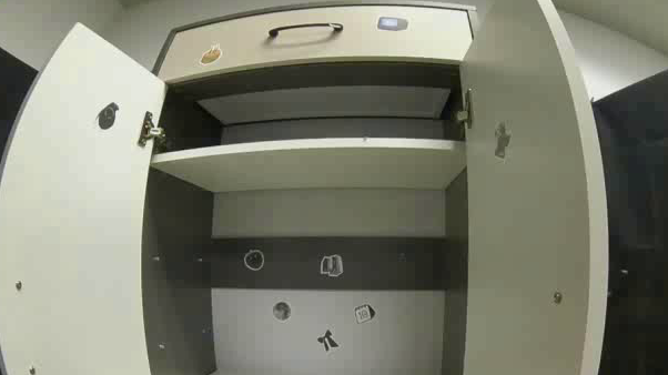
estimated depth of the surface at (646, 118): 800 millimetres
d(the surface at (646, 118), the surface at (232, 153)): 1165 millimetres
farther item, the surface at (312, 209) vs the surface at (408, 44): The surface at (312, 209)
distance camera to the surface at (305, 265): 716 millimetres
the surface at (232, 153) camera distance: 504 millimetres
